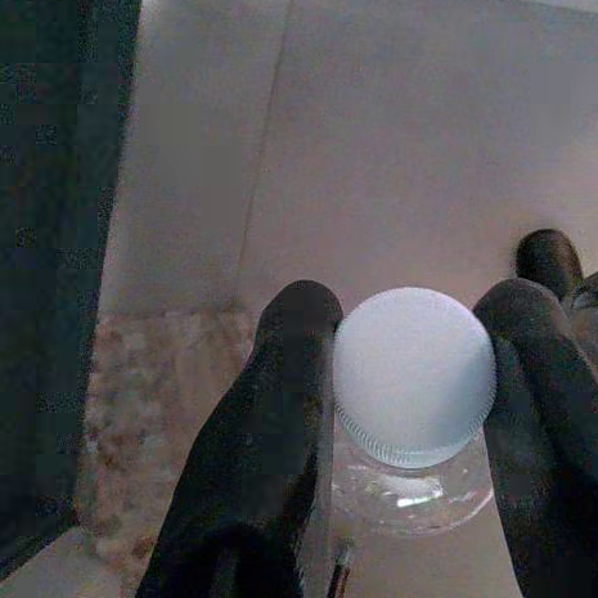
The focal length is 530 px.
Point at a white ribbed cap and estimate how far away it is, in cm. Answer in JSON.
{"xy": [414, 373], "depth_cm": 8.3}
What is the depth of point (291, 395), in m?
0.068
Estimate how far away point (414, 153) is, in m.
0.619
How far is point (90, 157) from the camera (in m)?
0.635
